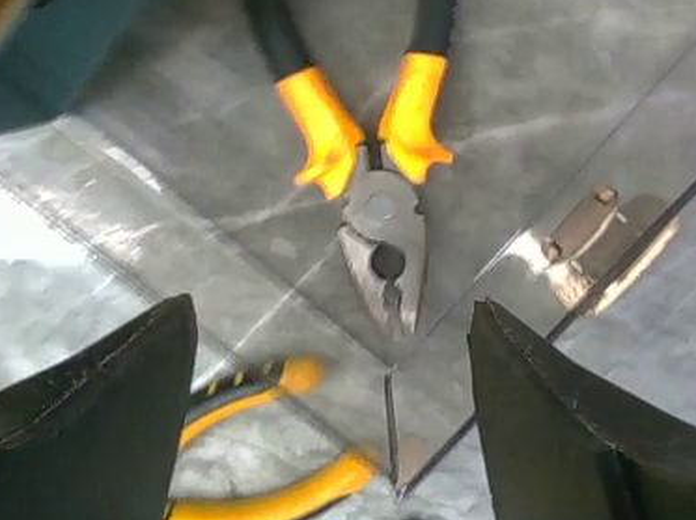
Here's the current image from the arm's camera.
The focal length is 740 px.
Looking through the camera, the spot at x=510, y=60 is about 0.219 m away.
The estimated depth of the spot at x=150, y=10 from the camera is 0.219 m.
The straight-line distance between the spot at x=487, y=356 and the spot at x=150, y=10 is 0.155 m.
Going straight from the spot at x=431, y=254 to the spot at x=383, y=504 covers 0.092 m.
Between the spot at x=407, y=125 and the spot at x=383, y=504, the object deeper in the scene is the spot at x=383, y=504.
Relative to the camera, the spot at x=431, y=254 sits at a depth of 0.236 m.
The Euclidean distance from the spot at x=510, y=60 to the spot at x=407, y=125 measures 0.040 m.
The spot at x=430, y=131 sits 0.213 m from the camera.
